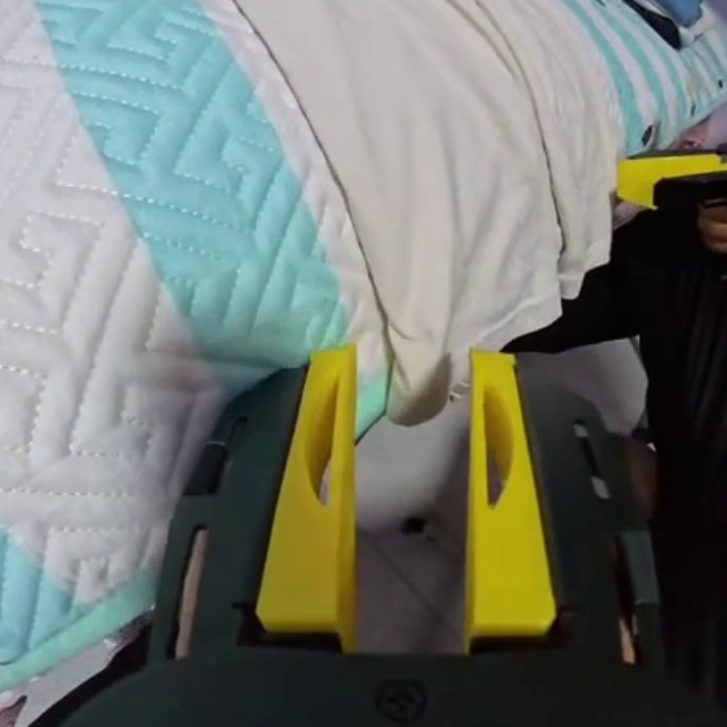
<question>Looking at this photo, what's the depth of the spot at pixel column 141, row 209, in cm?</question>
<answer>Maybe 14.2 cm.</answer>
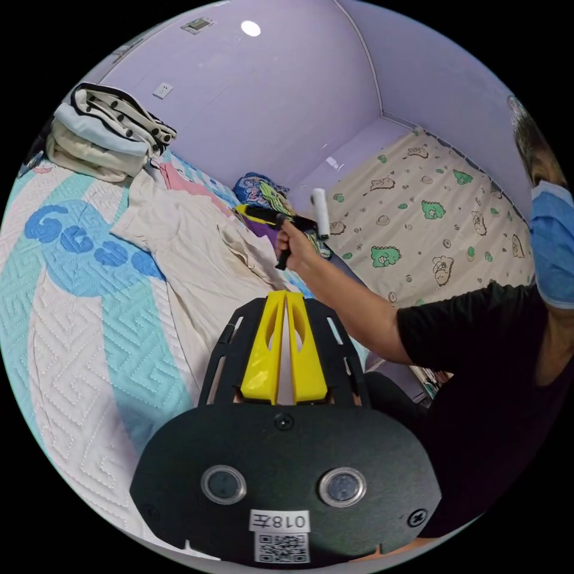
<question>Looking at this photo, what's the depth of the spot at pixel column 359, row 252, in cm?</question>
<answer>Maybe 149.6 cm.</answer>
